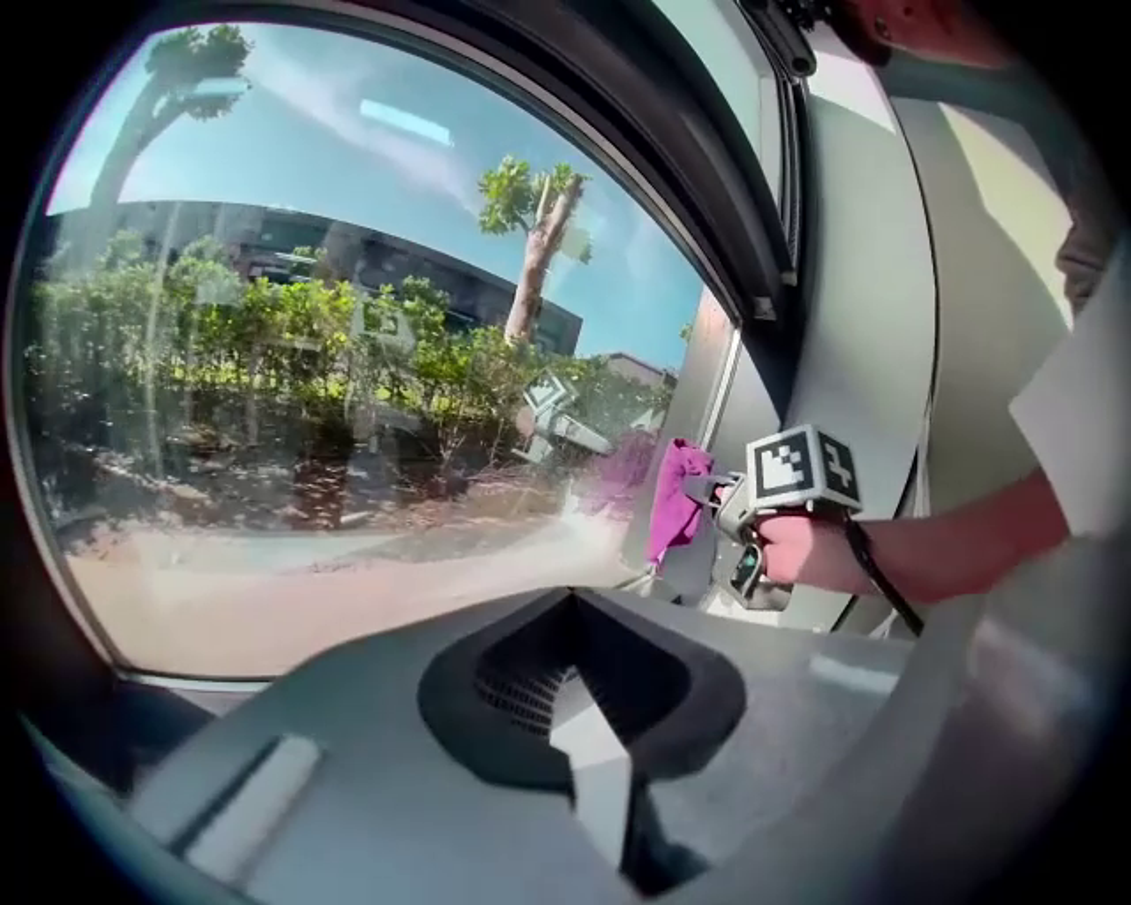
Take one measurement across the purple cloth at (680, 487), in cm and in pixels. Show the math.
Physical size: about 14.7 cm
Endpoints: (665, 551), (691, 444)
Size in pixels = sqrt((691 - 665)^2 + (551 - 444)^2) = 110 px
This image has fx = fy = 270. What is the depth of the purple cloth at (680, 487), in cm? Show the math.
Depth = focal length * physical size / size in pixels = 270 * 14.7 / 110 = 36.1 cm
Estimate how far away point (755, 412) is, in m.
0.434
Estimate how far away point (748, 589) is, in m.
0.201
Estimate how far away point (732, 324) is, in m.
0.456
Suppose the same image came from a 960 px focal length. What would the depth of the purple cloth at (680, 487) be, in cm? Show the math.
Depth = focal length * physical size / size in pixels = 960 * 14.7 / 110 = 128.3 cm
